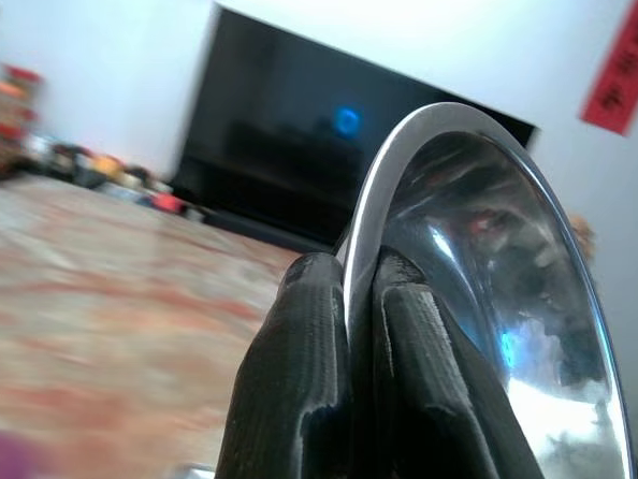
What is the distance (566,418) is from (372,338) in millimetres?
160

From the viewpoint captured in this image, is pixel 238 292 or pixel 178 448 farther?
pixel 238 292

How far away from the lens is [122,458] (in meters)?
0.312

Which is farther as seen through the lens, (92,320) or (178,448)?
(92,320)

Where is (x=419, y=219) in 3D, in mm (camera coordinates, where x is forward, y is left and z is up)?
(165, -38, 8)

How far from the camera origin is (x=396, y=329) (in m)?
0.067

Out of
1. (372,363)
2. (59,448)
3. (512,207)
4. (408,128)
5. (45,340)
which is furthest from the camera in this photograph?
(45,340)

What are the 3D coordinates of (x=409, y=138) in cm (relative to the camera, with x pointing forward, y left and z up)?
(11.1, -2.3, 2.6)

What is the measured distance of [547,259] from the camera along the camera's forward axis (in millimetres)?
198

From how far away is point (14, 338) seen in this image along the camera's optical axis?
15.55 inches

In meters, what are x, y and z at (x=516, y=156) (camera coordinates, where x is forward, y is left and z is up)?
(0.168, -0.076, 0.032)

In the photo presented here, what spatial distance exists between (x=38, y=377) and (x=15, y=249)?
0.877 feet

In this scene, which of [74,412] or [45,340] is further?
[45,340]

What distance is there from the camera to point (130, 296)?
53.2 centimetres

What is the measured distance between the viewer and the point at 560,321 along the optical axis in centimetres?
19.9

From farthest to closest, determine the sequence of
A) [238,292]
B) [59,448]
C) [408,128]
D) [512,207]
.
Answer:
[238,292] > [59,448] > [512,207] > [408,128]

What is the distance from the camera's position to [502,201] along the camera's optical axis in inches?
7.13

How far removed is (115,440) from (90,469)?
0.100 ft

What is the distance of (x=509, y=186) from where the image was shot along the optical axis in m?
0.177

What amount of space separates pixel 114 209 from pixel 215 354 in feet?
1.803

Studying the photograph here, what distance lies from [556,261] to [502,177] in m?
0.056

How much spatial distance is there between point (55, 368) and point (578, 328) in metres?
0.397

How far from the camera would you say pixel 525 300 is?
0.199 m
